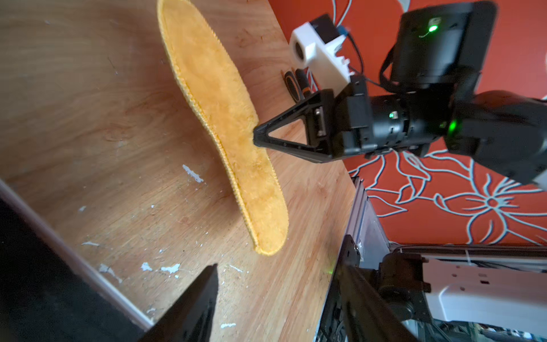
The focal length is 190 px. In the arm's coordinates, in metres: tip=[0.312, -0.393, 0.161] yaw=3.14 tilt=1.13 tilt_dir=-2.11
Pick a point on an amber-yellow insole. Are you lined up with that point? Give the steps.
Amber-yellow insole: at (206, 73)
Where the gripper would land, going straight down: (170, 266)
Offset right in the picture ≈ -0.030 m, after correcting for the viewing angle (in raw pixels, the point is right of the landing spot)
Offset up in the picture ≈ 0.146 m
Picture right, in the arm's axes = (cos(yaw), sin(yaw)) = (cos(3.14), sin(3.14)) = (-1.000, 0.002)
Picture up, in the arm's axes = (-sin(yaw), cos(yaw)) = (-0.002, -1.000)
Move = offset right · picture right + offset up · picture up = -0.030 · (-1.000, 0.002) + 0.146 · (-0.002, -1.000) = (0.030, -0.146) m
New position = tip + move = (0.312, -0.393) + (0.030, -0.146) = (0.342, -0.539) m
Length of the move = √(0.030² + (-0.146)²) = 0.149 m
Lined up (within 0.02 m)? 0.149 ≥ 0.02, so no
